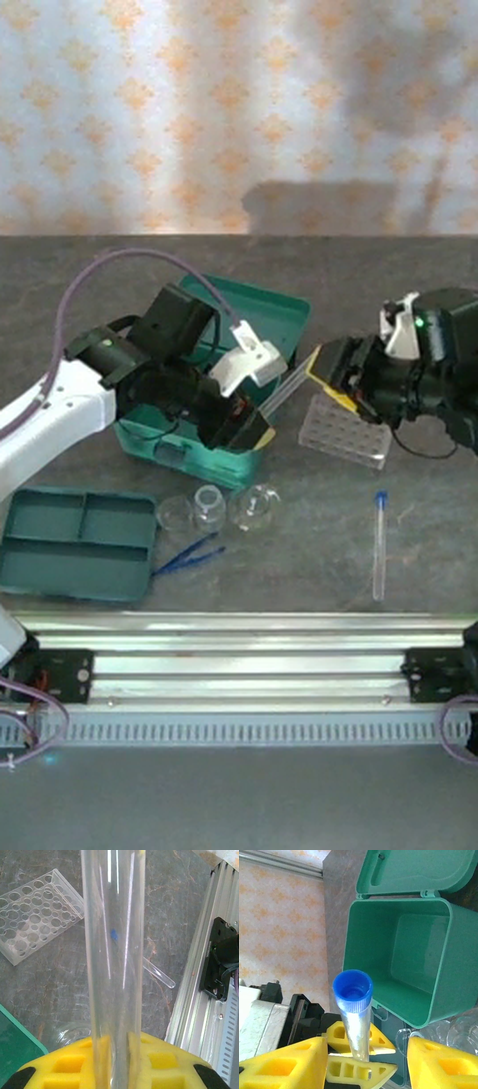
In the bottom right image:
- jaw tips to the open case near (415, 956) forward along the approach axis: 0.305m
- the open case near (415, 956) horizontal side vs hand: Right
